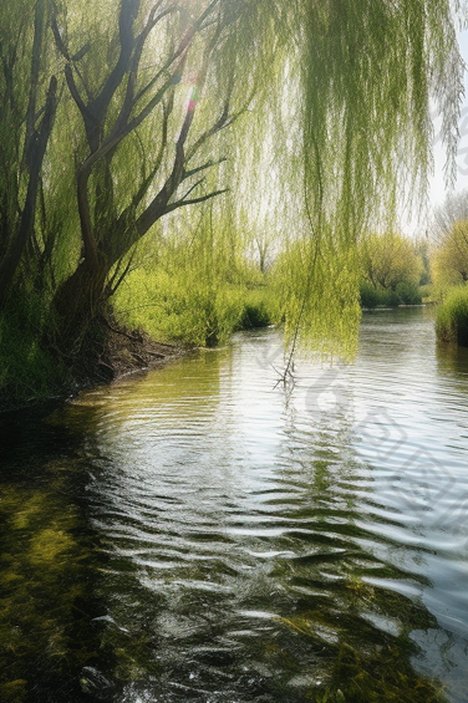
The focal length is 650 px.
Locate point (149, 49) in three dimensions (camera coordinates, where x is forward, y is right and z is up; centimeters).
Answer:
(789, -109, 393)

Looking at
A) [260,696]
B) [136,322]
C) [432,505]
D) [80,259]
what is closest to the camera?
[260,696]

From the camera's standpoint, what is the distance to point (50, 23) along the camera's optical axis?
6630 mm

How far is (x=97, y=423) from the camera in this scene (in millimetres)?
6548

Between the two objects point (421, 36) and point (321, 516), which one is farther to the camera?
point (421, 36)

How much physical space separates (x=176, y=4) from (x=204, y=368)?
19.1 feet

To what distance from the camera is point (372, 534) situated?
398 centimetres

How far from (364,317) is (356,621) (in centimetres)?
2514

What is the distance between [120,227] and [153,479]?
443cm

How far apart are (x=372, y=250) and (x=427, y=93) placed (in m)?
1.62

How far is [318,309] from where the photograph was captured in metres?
6.90

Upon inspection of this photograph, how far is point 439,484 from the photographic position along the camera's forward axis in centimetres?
510

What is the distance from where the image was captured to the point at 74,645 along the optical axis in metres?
2.66

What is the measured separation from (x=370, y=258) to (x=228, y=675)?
4.73m

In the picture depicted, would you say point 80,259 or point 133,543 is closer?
point 133,543

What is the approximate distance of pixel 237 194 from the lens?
7.64 metres

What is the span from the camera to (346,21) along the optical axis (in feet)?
19.7

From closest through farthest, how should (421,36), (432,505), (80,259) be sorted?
(432,505) < (421,36) < (80,259)

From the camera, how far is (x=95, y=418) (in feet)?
22.2

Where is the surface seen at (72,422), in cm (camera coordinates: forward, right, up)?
(657, -162, -68)

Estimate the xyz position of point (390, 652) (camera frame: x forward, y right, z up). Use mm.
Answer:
(2727, 590, -1129)

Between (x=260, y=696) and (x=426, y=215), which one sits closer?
(x=260, y=696)
